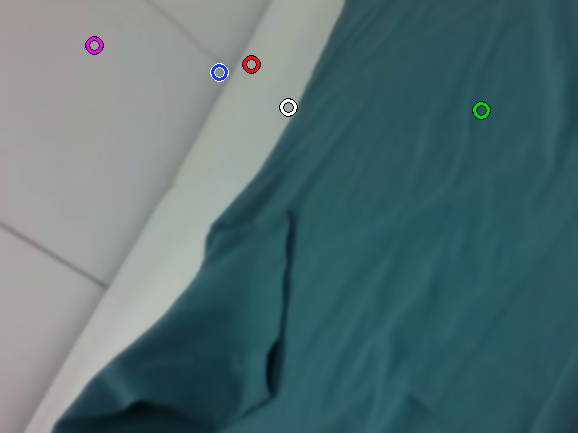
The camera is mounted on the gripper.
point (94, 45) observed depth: 1001 millimetres
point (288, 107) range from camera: 779 millimetres
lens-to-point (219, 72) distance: 1106 millimetres
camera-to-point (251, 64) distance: 1023 millimetres
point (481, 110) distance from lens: 454 millimetres
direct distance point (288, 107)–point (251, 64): 267 millimetres
